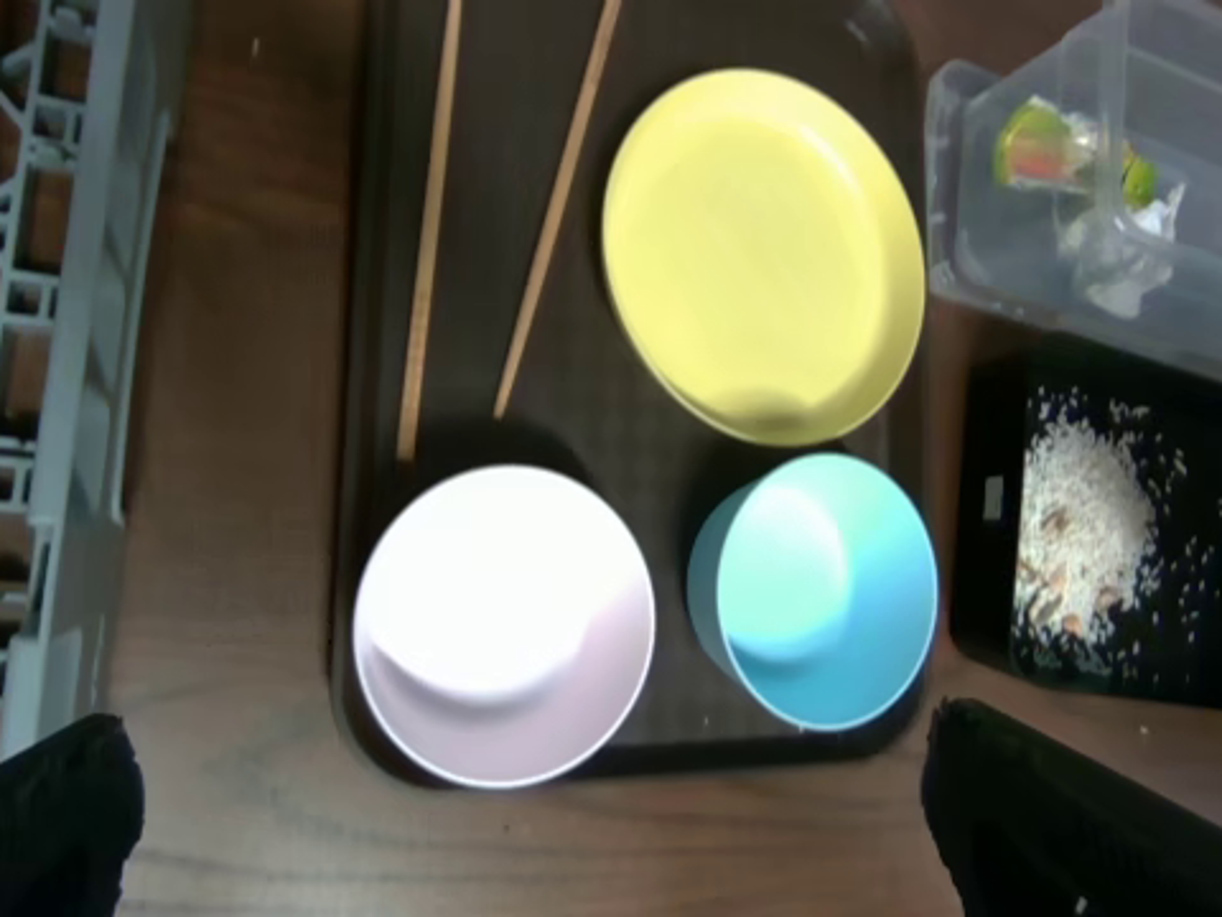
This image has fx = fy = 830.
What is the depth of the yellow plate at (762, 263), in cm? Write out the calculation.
Physical size: about 18.4 cm
Edges: (763, 72), (763, 441)
Size in pixels = 441 - 72 = 369 px
Distance = focal length * physical size / size in pixels = 830 * 18.4 / 369 = 41.4 cm
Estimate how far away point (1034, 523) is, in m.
0.46
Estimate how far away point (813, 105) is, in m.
0.42
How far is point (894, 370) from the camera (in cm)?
42.4
